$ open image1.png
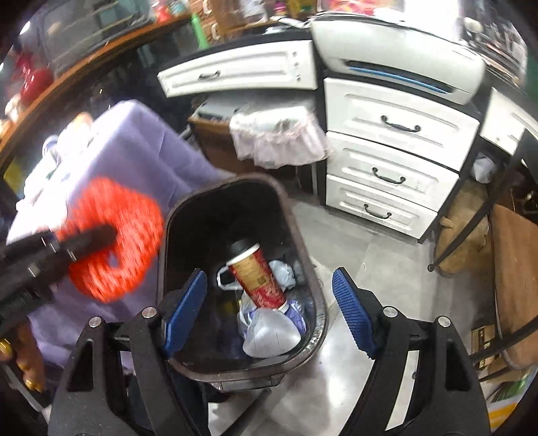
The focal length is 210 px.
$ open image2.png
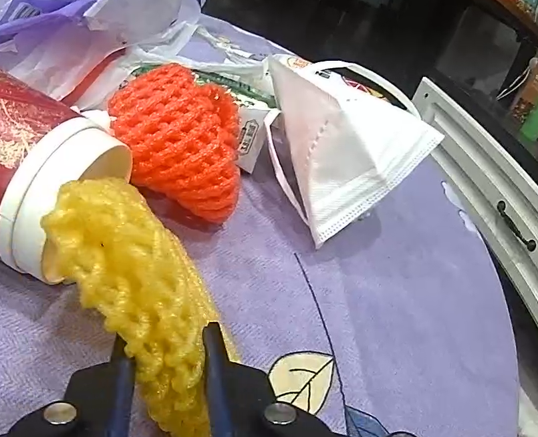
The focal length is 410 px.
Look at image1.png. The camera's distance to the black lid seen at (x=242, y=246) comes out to 15.8 inches.
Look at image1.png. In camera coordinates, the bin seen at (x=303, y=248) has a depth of 9.7 inches.
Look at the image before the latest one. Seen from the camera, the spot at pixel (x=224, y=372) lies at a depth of 6.8 inches.
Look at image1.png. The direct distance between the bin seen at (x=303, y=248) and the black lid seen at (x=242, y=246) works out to 7.2 inches.
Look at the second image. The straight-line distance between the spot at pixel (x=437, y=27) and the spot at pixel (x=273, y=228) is 52.1 inches.
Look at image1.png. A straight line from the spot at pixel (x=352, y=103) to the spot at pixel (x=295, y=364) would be 22.5 inches long.
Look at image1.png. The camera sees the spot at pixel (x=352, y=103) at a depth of 18.1 inches.
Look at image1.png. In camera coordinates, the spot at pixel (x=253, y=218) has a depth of 16.1 inches.
